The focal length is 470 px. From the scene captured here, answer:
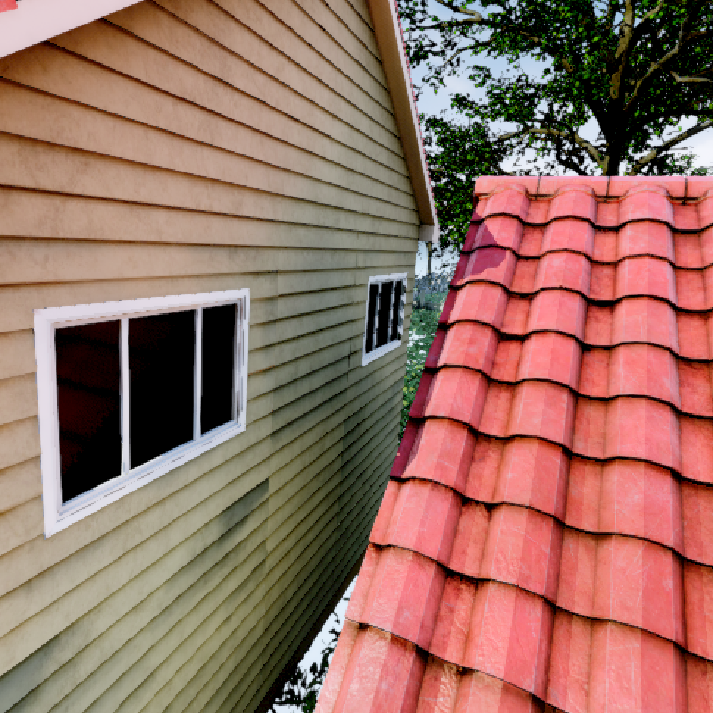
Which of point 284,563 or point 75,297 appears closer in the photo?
point 75,297

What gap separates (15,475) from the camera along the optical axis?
260cm

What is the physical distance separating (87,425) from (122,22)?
250cm

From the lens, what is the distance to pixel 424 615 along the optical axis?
2564mm

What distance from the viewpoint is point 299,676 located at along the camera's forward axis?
22.6 ft

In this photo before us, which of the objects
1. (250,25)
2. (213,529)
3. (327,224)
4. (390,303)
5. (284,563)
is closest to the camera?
(250,25)

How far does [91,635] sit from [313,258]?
393 cm

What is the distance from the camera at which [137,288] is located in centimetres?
314

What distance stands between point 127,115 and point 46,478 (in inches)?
89.1

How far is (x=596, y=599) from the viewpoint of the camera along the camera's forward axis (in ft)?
8.17

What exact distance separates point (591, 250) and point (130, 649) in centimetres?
478

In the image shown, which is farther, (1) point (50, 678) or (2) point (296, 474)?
(2) point (296, 474)

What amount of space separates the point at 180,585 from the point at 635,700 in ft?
11.1

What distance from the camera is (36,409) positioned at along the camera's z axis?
8.62 ft

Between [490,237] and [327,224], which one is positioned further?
[327,224]

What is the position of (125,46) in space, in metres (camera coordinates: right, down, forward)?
(-1.41, -1.90, 2.71)

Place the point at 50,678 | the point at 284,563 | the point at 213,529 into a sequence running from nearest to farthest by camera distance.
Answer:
the point at 50,678, the point at 213,529, the point at 284,563

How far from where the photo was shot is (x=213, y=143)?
3.53 m

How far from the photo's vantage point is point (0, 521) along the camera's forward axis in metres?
2.58

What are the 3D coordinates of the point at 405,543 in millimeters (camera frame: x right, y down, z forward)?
(270, 1050, 2756)

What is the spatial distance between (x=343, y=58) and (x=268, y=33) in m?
1.56

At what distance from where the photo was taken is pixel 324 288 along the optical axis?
18.7 ft

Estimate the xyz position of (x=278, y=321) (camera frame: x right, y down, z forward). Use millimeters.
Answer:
(-824, -385, 4894)
